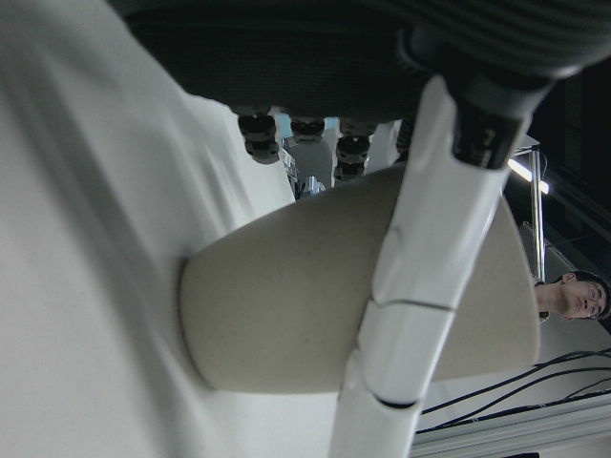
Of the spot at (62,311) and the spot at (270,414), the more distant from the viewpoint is the spot at (270,414).
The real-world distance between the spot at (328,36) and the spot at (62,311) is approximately 7.9 centimeters.
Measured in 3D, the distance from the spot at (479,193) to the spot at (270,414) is 18.3 centimeters.
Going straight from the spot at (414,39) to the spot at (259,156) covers 11.8 centimeters.
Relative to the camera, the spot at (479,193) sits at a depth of 7.5 centimeters.
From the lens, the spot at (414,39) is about 7.0 centimeters away.
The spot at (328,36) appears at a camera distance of 7.6 centimeters.
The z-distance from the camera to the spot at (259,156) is 18.2 centimeters.
